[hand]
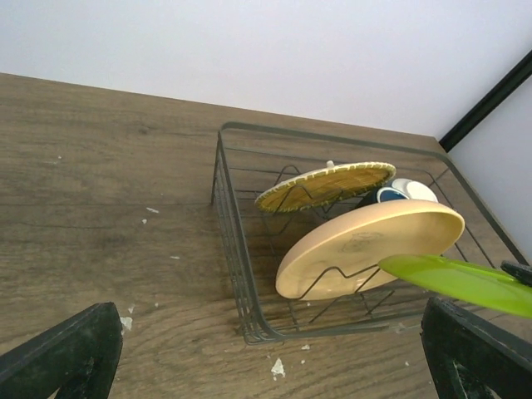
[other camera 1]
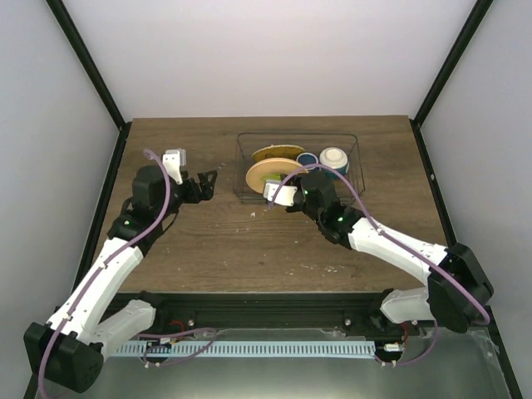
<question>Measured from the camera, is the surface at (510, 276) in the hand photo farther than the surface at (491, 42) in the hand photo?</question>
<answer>No</answer>
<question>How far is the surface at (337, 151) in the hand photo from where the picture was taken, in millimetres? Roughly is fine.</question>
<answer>644</answer>
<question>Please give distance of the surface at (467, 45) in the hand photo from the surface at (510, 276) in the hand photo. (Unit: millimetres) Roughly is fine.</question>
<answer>586</answer>
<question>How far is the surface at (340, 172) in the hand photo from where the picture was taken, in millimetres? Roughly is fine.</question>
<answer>343</answer>
